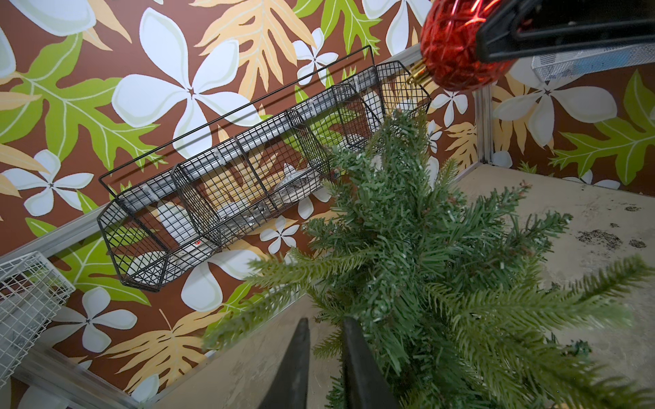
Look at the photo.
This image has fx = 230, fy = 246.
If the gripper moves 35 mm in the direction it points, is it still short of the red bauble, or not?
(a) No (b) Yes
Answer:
b
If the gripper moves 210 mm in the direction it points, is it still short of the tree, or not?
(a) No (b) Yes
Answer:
a
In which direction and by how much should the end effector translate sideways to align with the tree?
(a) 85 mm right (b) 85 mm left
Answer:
a
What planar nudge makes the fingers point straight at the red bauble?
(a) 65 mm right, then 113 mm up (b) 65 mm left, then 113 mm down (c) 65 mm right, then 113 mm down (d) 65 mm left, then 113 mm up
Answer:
a
